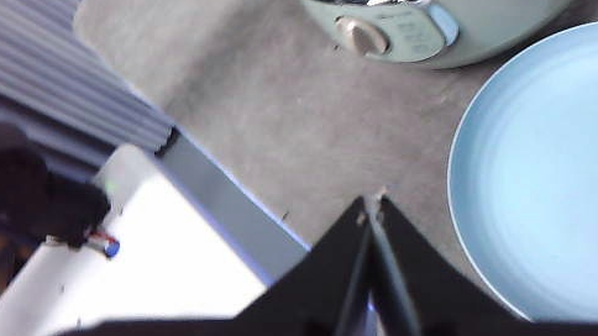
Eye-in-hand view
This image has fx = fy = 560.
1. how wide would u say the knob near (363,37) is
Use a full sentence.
The real width of the knob near (363,37) is roughly 1.6 in.
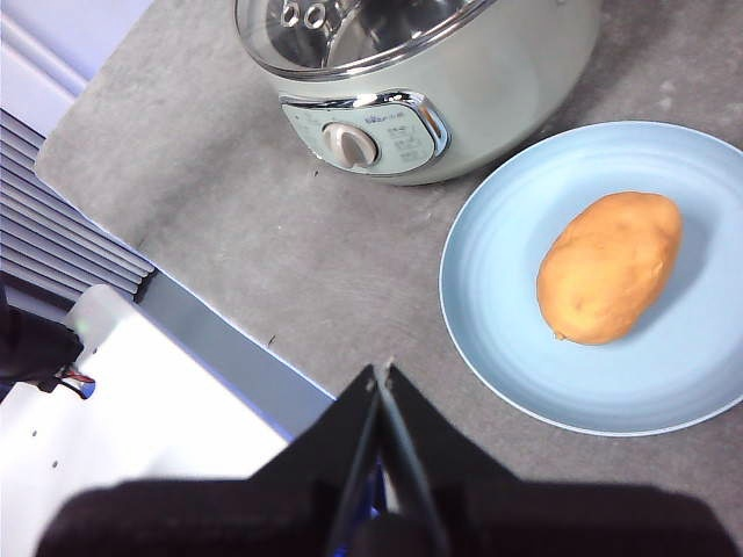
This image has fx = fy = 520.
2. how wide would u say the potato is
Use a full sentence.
The real width of the potato is roughly 2.4 in.
